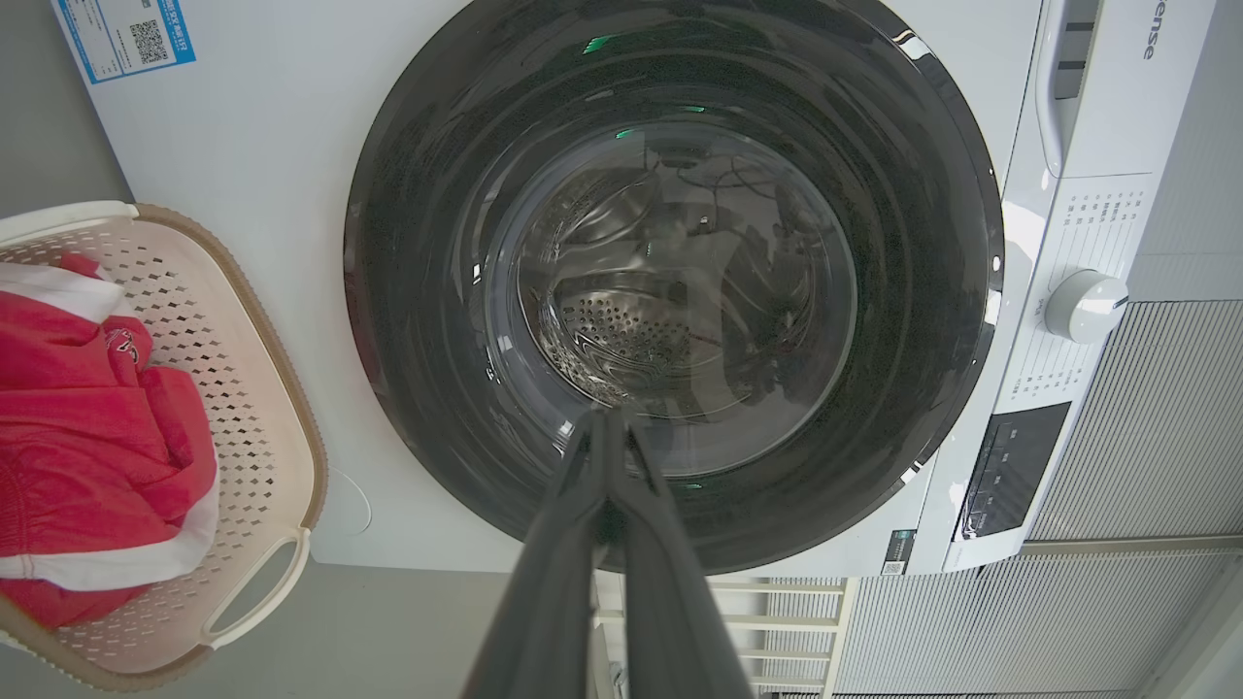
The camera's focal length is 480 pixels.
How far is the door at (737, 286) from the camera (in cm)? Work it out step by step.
Actual size ≈ 44.7 cm
Opposite edges: (346, 286), (1001, 286)
Size in pixels = 1001 − 346 = 655 px
Distance = focal length × actual size ÷ size in pixels = 480 × 44.7 ÷ 655 = 32.8 cm
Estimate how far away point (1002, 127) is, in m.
0.276
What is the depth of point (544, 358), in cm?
42.7
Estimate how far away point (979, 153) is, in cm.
26.7
